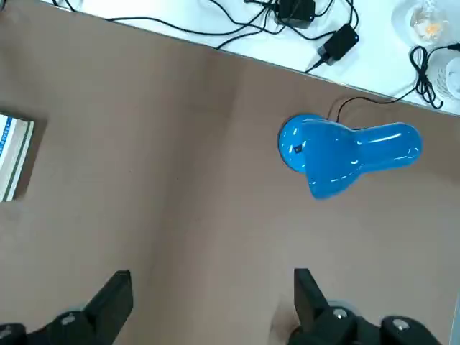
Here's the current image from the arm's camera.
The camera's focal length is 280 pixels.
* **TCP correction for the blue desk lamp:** Right by 112 mm; up by 65 mm.
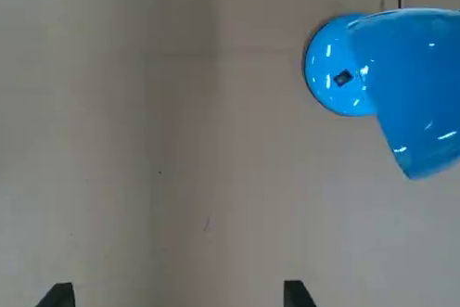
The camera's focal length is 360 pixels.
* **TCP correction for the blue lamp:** Right by 120 mm; up by 98 mm.
